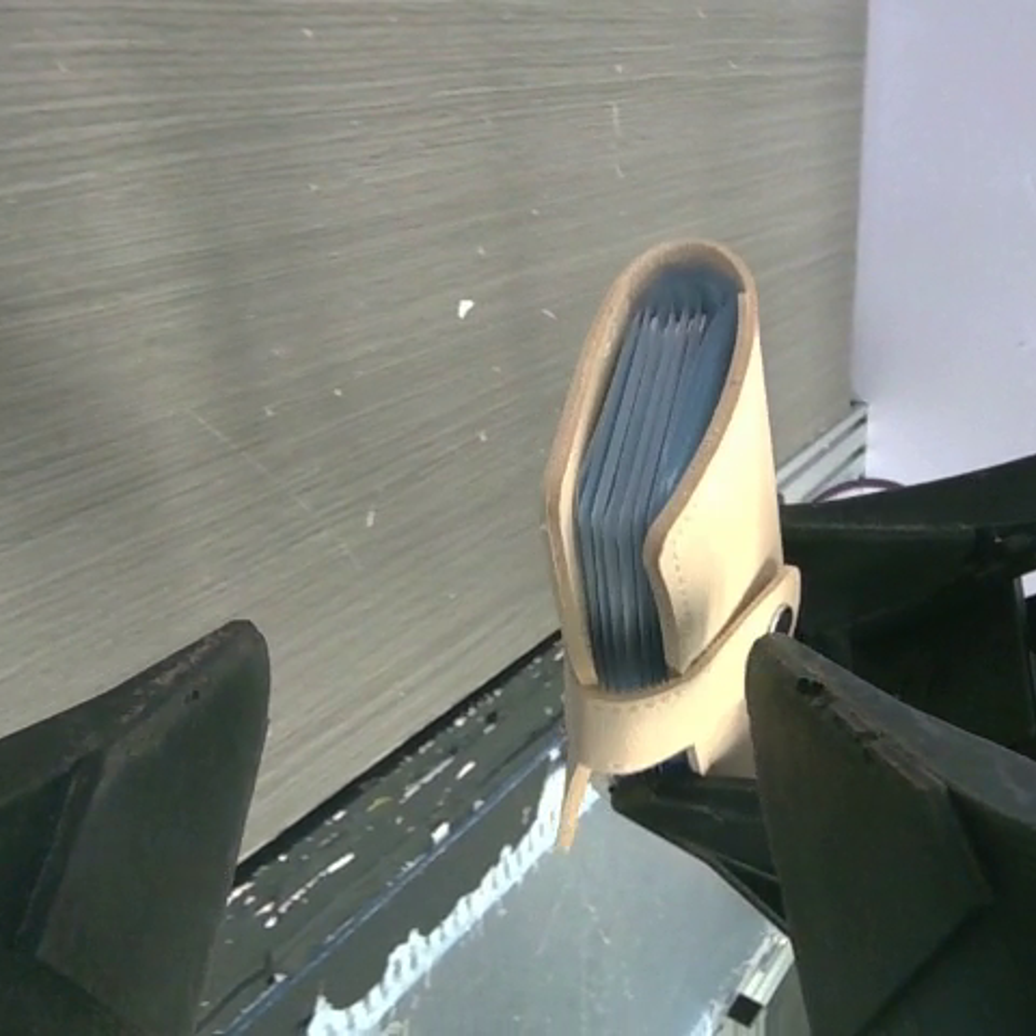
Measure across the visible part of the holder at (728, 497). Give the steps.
Physical span ≈ 8.7 cm
Opposite edges: (653, 248), (685, 752)
Span in pixels = √((685 - 653)² + (752 - 248)²) = 505 px
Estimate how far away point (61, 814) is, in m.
0.080
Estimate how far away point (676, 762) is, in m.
0.185
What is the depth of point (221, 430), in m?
0.335
